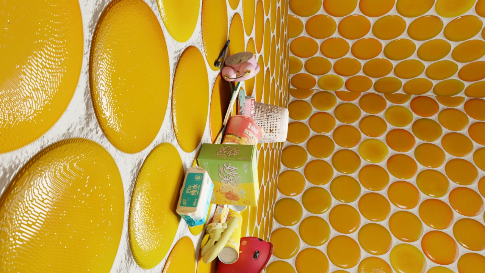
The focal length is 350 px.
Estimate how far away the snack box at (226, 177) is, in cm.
103.5
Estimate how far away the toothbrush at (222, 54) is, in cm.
112.3
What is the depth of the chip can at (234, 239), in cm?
123.3
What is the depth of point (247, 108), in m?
1.369
